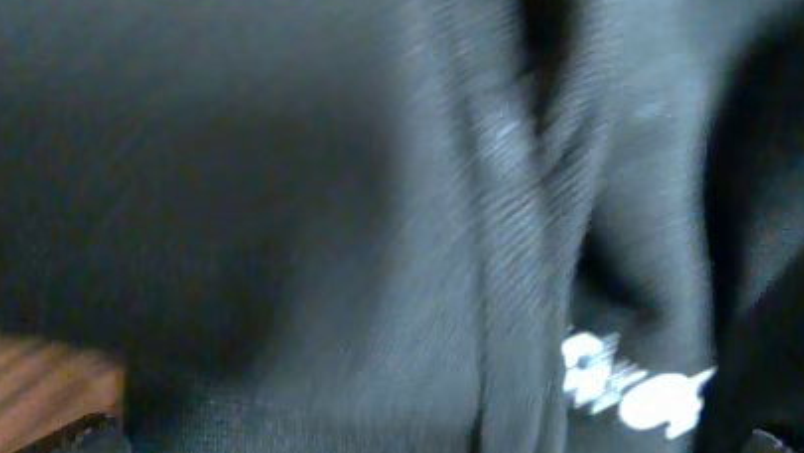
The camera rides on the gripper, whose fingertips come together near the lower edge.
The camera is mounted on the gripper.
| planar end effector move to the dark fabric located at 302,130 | 17 mm left, 44 mm up |
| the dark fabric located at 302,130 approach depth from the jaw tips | 15 mm |
